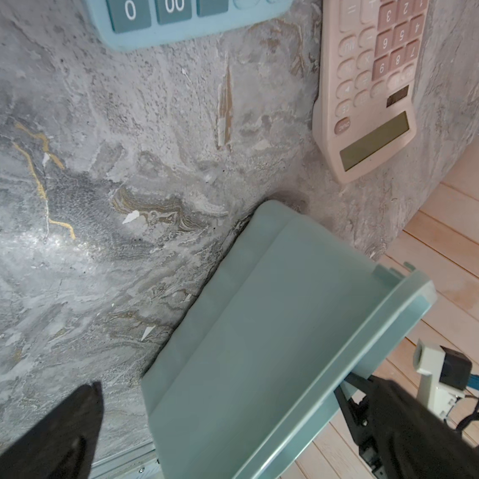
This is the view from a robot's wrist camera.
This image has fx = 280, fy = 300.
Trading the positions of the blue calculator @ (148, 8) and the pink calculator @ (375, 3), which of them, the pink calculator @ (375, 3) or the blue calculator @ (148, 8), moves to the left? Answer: the pink calculator
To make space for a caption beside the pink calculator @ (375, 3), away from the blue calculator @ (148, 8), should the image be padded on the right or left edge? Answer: right
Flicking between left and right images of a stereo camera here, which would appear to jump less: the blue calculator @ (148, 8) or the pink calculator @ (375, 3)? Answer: the pink calculator
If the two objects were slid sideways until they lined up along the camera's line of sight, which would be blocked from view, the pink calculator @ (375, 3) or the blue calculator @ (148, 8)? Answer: the pink calculator
